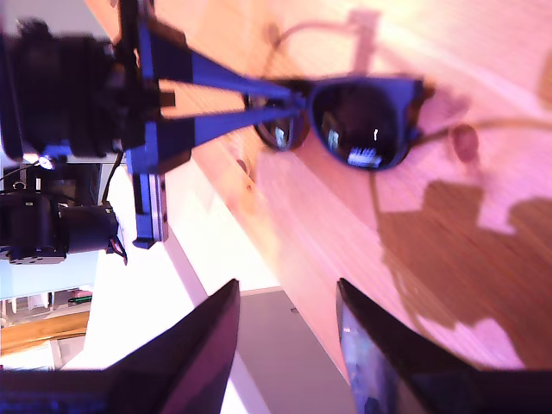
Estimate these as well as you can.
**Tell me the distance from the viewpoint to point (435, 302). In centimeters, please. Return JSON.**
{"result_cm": 18.4}

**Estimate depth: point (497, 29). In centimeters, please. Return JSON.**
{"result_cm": 15.6}

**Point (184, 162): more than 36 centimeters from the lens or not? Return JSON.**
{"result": false}

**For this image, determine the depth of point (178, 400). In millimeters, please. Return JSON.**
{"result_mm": 77}

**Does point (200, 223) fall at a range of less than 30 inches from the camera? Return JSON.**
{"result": true}

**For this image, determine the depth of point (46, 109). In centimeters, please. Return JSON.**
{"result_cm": 19.2}

